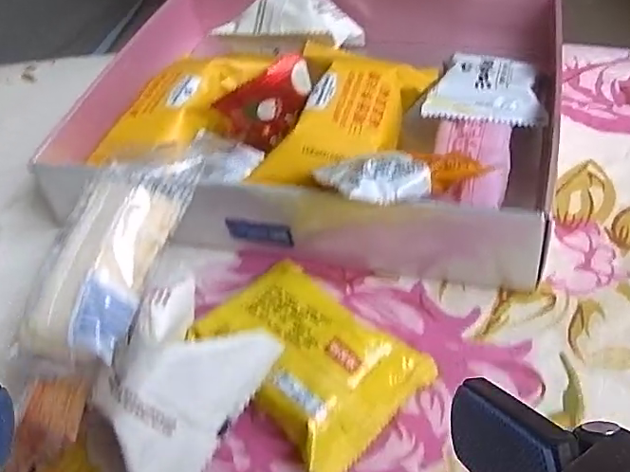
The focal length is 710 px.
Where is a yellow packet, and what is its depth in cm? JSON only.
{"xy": [318, 377], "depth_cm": 25.3}
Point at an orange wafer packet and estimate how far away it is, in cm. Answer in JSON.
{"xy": [47, 410], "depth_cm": 24.2}
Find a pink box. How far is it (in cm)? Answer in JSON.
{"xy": [527, 244], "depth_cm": 26.4}
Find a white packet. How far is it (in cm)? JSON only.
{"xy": [177, 414], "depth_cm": 23.9}
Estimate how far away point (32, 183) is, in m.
0.419
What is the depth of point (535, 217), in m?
0.254
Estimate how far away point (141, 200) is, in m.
0.294
